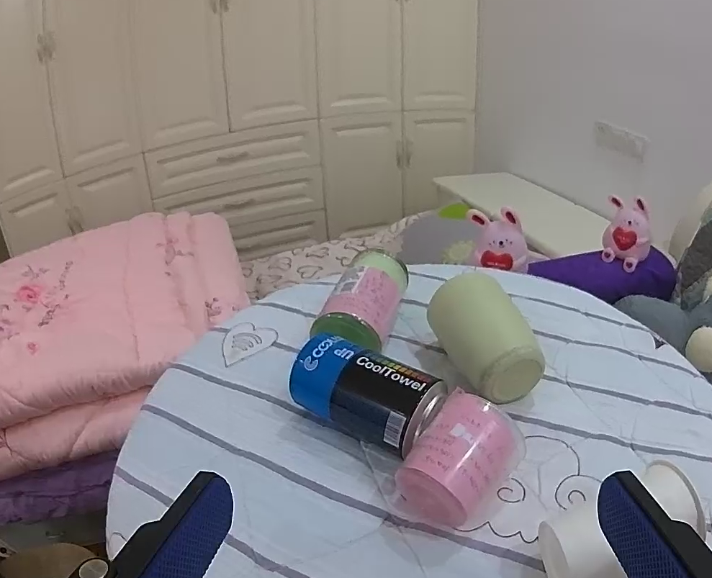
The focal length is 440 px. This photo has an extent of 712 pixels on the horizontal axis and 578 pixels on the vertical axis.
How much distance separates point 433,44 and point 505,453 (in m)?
2.080

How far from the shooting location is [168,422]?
1.170ft

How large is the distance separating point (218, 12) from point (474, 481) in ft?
6.437

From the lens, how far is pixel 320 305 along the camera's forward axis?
0.505m

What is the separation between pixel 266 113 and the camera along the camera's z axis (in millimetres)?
1833

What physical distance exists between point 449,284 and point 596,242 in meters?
1.073

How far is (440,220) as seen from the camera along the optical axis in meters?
1.468

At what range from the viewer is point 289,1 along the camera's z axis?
1.618 metres

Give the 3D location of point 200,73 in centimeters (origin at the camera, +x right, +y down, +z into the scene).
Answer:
(-67.8, -92.6, 165.8)

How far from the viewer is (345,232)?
2201 millimetres

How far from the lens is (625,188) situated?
4.183 ft

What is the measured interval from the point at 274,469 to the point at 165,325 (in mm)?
648

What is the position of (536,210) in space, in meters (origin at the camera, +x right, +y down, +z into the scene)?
(0.631, -0.294, 1.474)

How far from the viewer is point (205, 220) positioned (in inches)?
59.49

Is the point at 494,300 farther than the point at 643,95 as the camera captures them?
No

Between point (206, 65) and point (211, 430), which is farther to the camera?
point (206, 65)

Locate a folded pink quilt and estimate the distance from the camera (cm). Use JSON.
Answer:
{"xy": [55, 342], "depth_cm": 76.4}

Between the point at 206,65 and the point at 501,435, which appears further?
the point at 206,65
